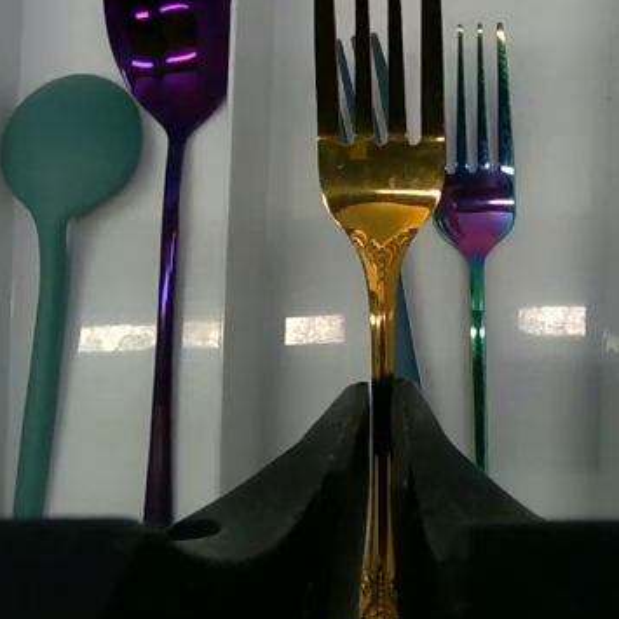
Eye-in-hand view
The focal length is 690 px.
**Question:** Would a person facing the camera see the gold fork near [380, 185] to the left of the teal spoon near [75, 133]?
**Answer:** yes

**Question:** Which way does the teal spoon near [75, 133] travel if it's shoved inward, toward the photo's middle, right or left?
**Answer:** right

